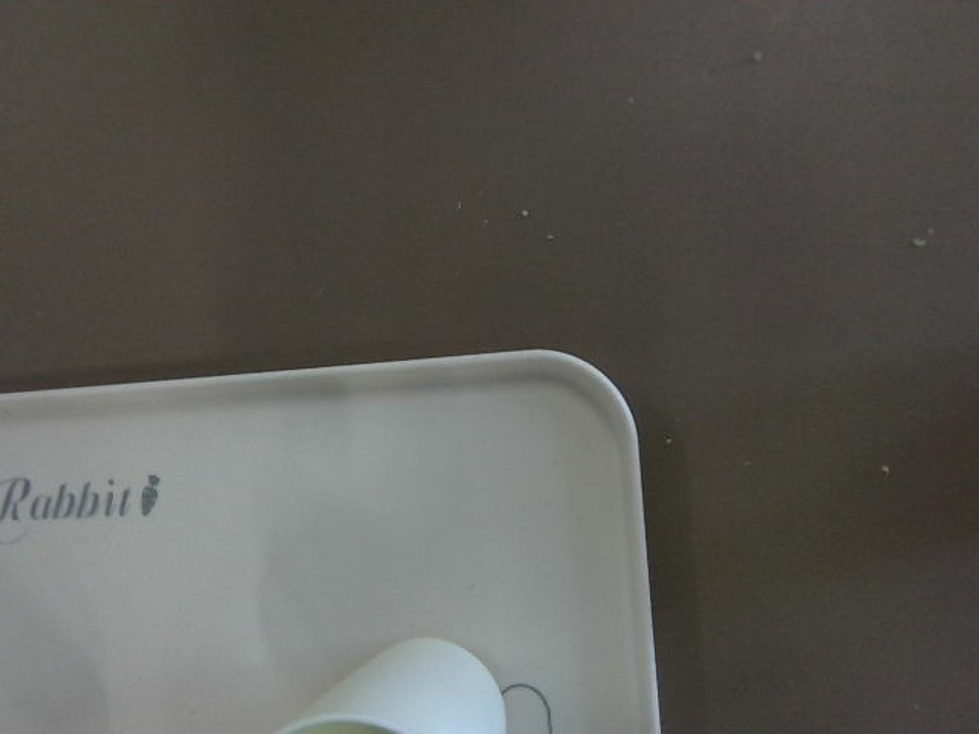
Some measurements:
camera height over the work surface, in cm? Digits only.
26.1
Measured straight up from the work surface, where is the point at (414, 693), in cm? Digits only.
4.5
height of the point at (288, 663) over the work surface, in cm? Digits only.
0.0
